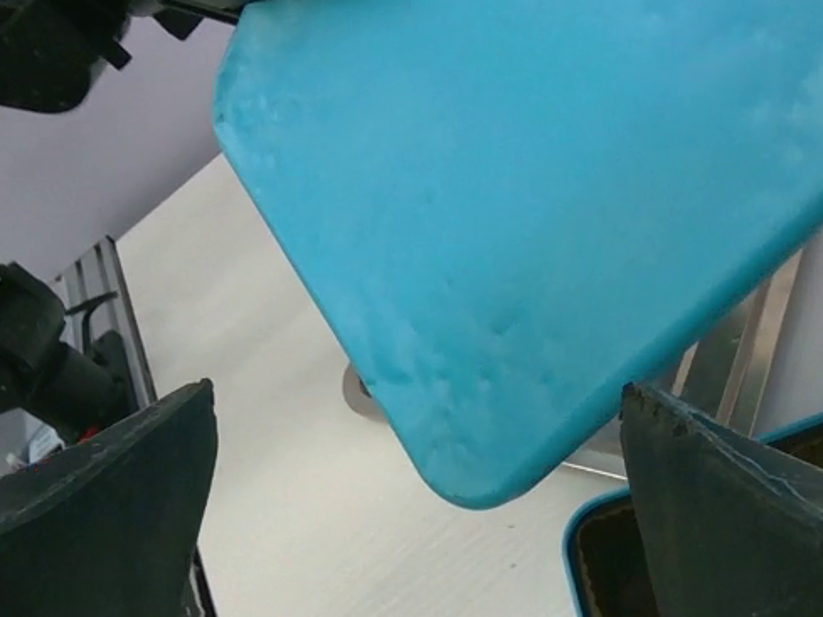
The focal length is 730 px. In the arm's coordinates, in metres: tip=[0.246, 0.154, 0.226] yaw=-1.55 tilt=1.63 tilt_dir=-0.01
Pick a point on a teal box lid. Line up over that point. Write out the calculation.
Teal box lid: pixel (562, 113)
Spot straight below the gripper: (498, 489)
Offset right in the image ≈ 0.043 m
Offset up in the image ≈ 0.058 m
Image right, in the arm's axes = (cos(yaw), sin(yaw)) = (cos(-1.55), sin(-1.55)) = (0.021, -1.000)
Image up, in the arm's axes = (-sin(yaw), cos(yaw)) = (1.000, 0.021)
Move = offset right * image right + offset up * image up = 0.043 * (0.021, -1.000) + 0.058 * (1.000, 0.021) = (0.059, -0.042) m
Target = tip + move = (0.246, 0.154) + (0.059, -0.042) = (0.305, 0.112) m
Distance to move = sqrt(0.059^2 + (-0.042)^2) = 0.072 m
Lined up before the move (within 0.02 m)? 0.072 >= 0.02, so no
